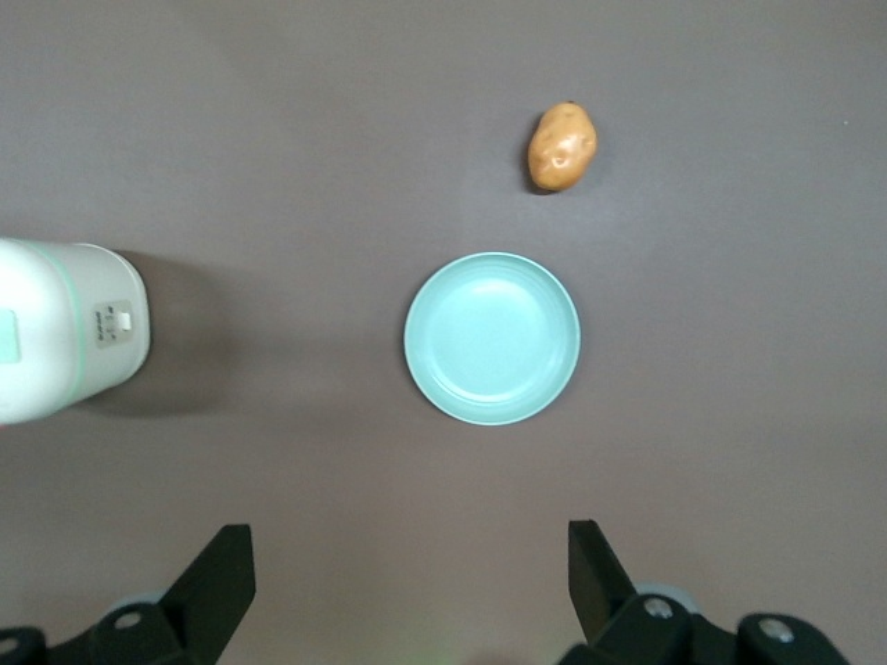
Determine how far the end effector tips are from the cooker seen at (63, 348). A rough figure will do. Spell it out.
Forty-four centimetres
